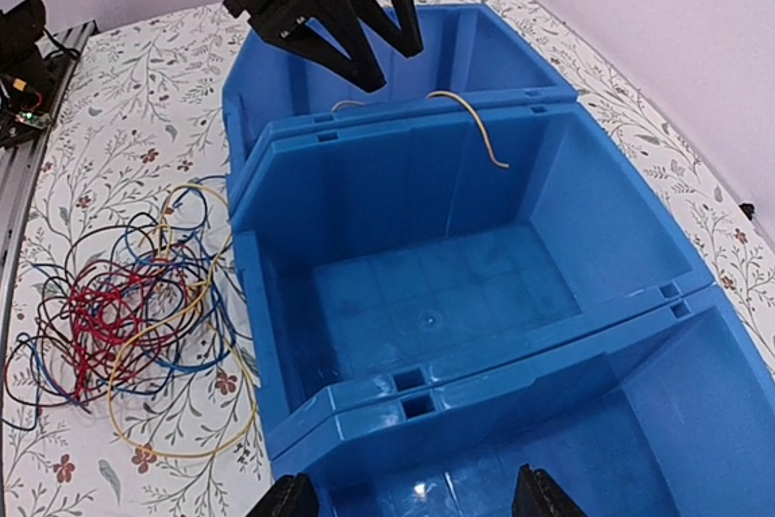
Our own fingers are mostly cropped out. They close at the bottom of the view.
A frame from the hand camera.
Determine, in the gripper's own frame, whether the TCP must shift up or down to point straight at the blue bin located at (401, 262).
Move the gripper down.
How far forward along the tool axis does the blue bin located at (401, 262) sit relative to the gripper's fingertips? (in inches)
About 9.3 in, forward only.
